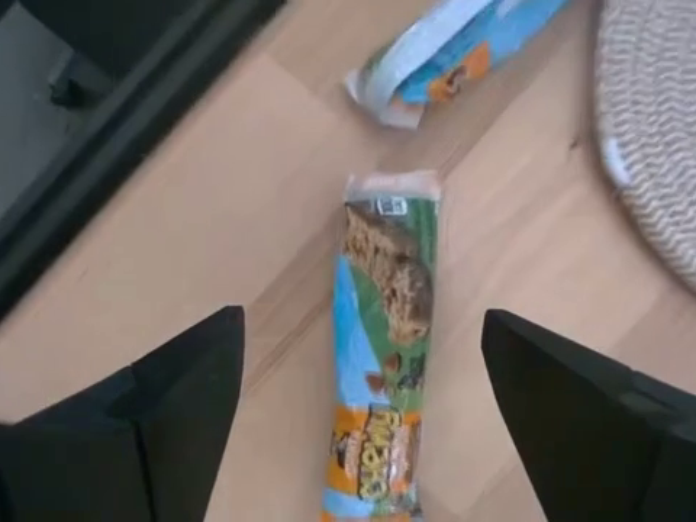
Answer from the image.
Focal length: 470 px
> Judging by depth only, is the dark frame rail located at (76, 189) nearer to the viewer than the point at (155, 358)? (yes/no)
No
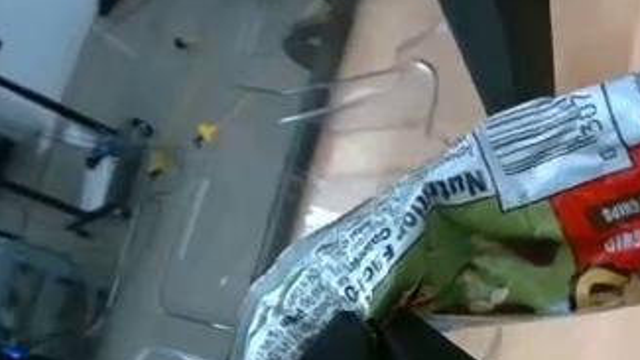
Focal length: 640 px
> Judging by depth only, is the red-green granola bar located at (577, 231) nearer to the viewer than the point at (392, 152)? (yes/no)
Yes
